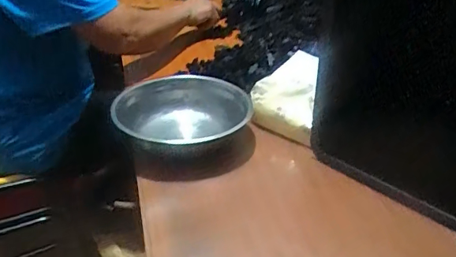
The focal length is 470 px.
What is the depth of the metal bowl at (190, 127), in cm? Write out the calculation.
Edge pixels: (110, 114), (253, 114)
Physical size: about 22.3 cm
Apparent size = 253 - 110 = 143 px
Depth = focal length * physical size / apparent size = 470 * 22.3 / 143 = 73.3 cm
